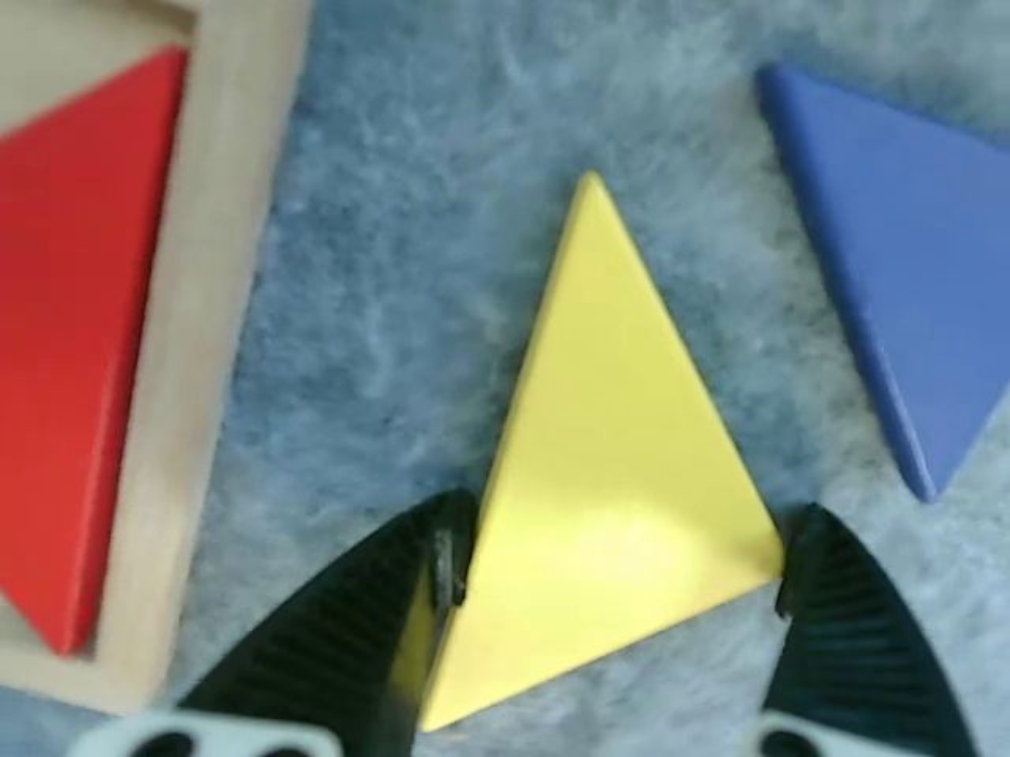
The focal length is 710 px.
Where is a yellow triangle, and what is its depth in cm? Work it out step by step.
Pixel: (625, 521)
Opposite edges: (498, 448), (775, 530)
Apparent size = √((775 - 498)² + (530 - 448)²) = 289 px
Real size ≈ 4.2 cm
Distance = focal length × real size / apparent size = 710 × 4.2 / 289 = 10.3 cm
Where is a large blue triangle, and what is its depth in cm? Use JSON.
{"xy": [903, 196], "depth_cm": 8.4}
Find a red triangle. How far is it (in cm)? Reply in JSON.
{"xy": [82, 172], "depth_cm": 7.8}
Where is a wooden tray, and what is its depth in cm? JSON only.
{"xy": [60, 46], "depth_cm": 8.0}
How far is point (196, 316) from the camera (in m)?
0.088
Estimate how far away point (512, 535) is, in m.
0.105
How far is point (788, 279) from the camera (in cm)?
9.1
